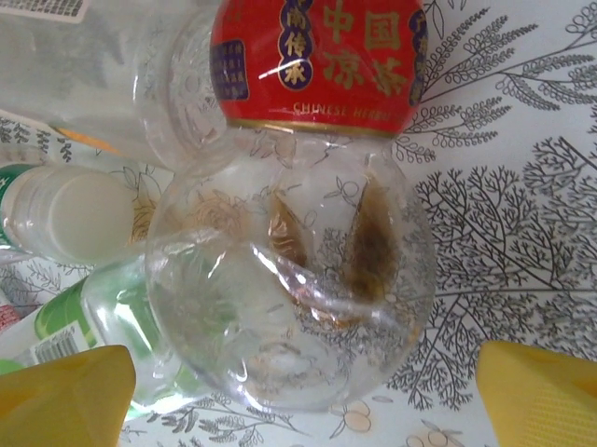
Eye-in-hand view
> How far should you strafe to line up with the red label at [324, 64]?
Right by 0.4 centimetres.
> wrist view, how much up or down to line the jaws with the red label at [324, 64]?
Up by 7.0 centimetres.
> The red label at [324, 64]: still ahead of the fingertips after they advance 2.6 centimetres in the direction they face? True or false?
False.
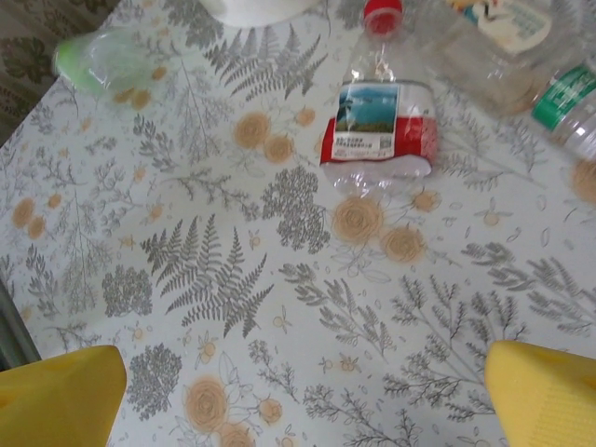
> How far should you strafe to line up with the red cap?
Right by 6.8 centimetres.
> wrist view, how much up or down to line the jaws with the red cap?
Up by 10.3 centimetres.
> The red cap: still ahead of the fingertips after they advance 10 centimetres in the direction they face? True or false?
True.
